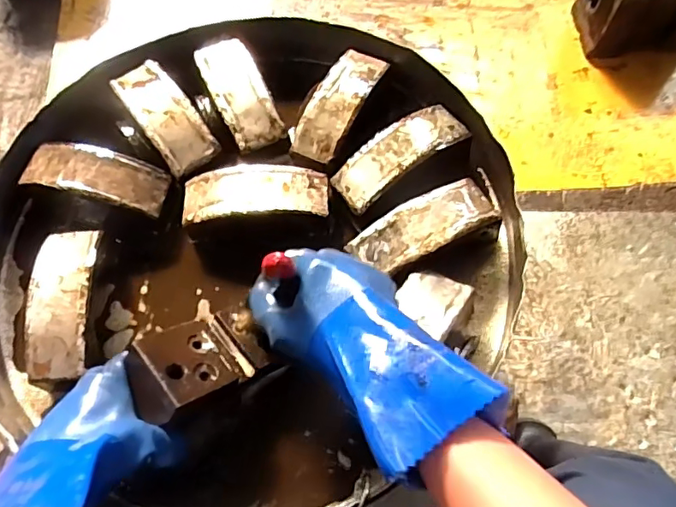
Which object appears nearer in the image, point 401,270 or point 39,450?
point 39,450

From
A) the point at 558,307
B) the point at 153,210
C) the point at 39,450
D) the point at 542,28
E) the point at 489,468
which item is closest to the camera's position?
the point at 489,468

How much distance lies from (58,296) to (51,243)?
0.233ft

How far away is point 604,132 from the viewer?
41.68 inches

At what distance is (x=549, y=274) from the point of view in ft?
2.941

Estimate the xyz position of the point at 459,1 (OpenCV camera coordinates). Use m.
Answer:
(0.284, -0.591, 1.247)

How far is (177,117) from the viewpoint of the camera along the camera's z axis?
2.020ft

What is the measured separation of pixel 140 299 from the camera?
1.930 ft

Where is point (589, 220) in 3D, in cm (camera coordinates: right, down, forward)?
(43.8, -5.7, 92.8)

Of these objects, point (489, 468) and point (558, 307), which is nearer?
point (489, 468)

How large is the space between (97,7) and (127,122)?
0.862 metres

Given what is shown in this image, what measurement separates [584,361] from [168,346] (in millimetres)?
657

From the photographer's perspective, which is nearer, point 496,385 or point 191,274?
point 496,385

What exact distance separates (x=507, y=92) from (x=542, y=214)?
12.87 inches

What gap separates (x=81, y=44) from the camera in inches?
48.97

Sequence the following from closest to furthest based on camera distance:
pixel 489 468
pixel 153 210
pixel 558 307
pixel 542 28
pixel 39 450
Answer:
pixel 489 468 → pixel 39 450 → pixel 153 210 → pixel 558 307 → pixel 542 28

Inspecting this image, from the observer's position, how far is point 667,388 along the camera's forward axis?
2.682 ft

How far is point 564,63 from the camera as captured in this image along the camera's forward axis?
3.794 feet

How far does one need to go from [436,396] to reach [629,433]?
24.66 inches

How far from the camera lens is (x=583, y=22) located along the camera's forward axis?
114.9 cm

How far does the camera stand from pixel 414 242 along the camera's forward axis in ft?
1.760

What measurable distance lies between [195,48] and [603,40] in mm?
879

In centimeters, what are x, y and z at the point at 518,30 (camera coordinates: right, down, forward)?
(40.9, -50.4, 120.2)
